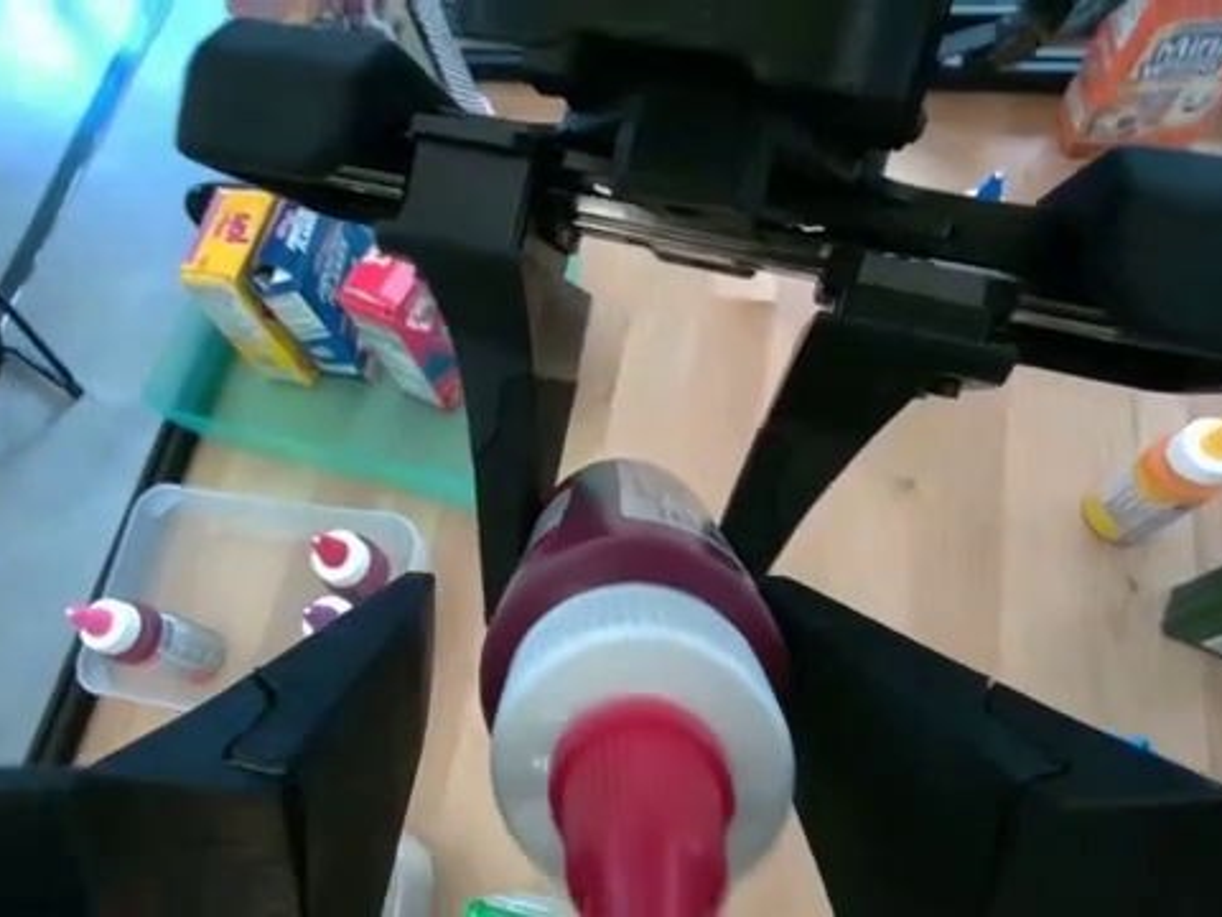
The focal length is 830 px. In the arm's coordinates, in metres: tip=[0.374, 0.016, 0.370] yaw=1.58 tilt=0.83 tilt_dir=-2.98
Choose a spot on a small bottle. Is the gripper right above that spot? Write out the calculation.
Small bottle: pixel (1195, 459)
Going straight down, the gripper lands at: (590, 610)
Gap right in the image ~ 0.256 m
Gap up in the image ~ 0.138 m
Image right, in the arm's axes = (cos(yaw), sin(yaw)) = (cos(1.58), sin(1.58)) = (-0.009, 1.000)
Image up, in the arm's axes = (-sin(yaw), cos(yaw)) = (-1.000, -0.009)
Move = gap right * image right + gap up * image up = 0.256 * (-0.009, 1.000) + 0.138 * (-1.000, -0.009) = (-0.140, 0.255) m
Goal = tip + move = (0.374, 0.016) + (-0.140, 0.255) = (0.234, 0.271) m
Length of the move = sqrt((-0.140)**2 + 0.255**2) = 0.291 m
Lined up (within 0.02 m)? 0.291 >= 0.02, so no
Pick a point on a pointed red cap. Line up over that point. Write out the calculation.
Pointed red cap: pixel (640, 762)
Going straight down, the gripper lands at: (590, 610)
Gap right in the image ~ 0.007 m
Gap up in the image ~ -0.024 m
Image right, in the arm's axes = (cos(yaw), sin(yaw)) = (cos(1.58), sin(1.58)) = (-0.009, 1.000)
Image up, in the arm's axes = (-sin(yaw), cos(yaw)) = (-1.000, -0.009)
Move = gap right * image right + gap up * image up = 0.007 * (-0.009, 1.000) + (-0.024) * (-1.000, -0.009) = (0.024, 0.007) m
Goal = tip + move = (0.374, 0.016) + (0.024, 0.007) = (0.398, 0.023) m
Length of the move = sqrt(0.024**2 + 0.007**2) = 0.025 m
Lined up already (within 0.02 m)? 0.025 >= 0.02, so no
